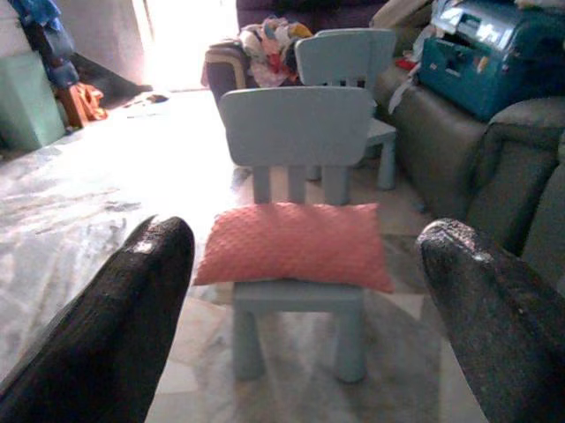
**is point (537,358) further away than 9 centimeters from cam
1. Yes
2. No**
2

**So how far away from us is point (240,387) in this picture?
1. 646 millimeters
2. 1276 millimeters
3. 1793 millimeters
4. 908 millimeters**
4

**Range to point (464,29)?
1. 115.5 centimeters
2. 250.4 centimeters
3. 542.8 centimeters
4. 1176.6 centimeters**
1

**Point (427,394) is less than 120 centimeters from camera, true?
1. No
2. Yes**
2

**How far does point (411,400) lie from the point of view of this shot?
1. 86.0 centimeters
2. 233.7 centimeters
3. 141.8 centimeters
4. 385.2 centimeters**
1

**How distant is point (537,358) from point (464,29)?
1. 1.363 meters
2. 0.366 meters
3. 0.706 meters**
1

